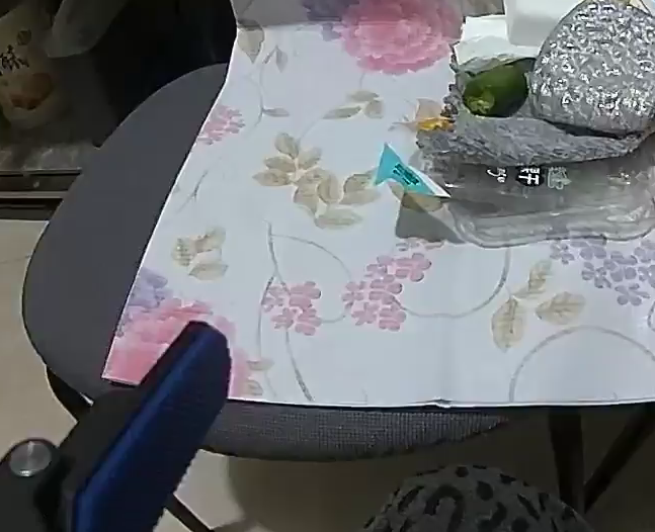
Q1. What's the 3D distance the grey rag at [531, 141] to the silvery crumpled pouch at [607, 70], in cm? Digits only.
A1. 8.0

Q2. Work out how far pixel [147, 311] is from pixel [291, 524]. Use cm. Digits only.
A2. 49.1

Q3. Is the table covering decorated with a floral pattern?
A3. Yes, it has flowers and leaves.

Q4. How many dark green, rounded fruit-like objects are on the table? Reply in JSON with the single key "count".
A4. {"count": 1}

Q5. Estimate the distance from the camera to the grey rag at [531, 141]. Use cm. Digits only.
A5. 36.1

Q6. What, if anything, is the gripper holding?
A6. The gripper isn't holding anything that can be seen.

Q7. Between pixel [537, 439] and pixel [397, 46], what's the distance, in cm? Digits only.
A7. 51.8

